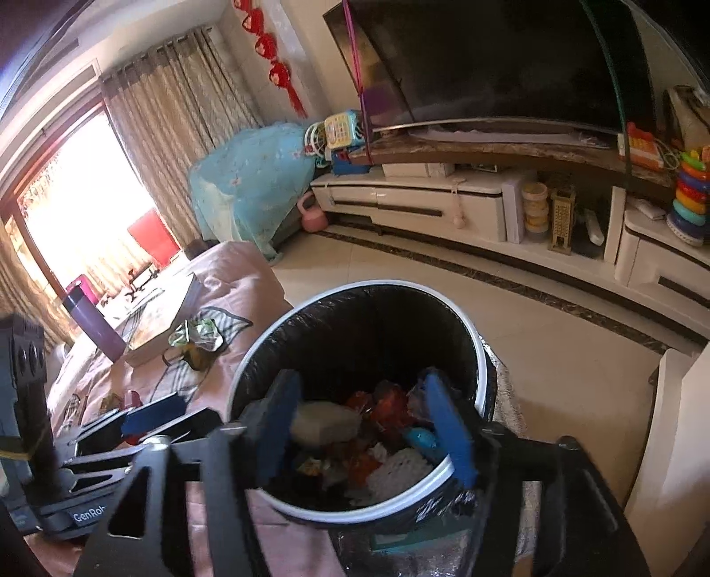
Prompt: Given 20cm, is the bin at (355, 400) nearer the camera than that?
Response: no

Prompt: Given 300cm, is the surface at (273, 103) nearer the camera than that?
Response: yes

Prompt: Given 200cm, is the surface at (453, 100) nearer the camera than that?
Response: yes

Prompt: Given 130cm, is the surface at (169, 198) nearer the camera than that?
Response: no

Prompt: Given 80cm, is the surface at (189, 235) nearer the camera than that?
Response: no

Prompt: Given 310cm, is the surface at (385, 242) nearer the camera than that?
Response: yes

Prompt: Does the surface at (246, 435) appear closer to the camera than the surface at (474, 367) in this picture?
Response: yes

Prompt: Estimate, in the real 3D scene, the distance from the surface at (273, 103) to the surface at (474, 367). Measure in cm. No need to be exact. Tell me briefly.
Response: It comes to 238cm.

